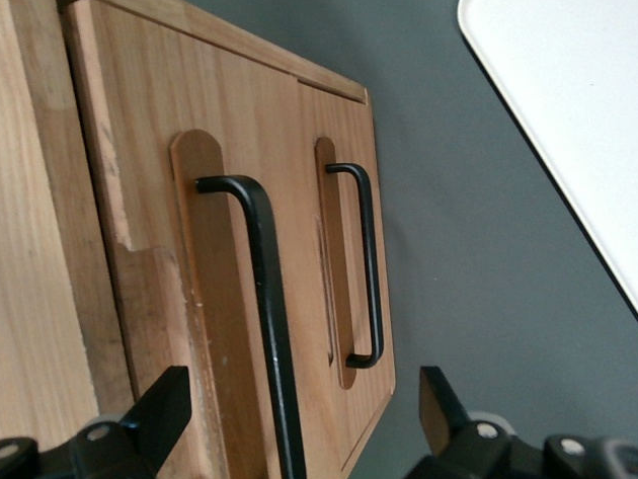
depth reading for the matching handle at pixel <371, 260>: 30.4cm.
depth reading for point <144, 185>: 15.4cm.
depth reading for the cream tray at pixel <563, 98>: 33.3cm.
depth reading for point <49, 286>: 14.0cm.
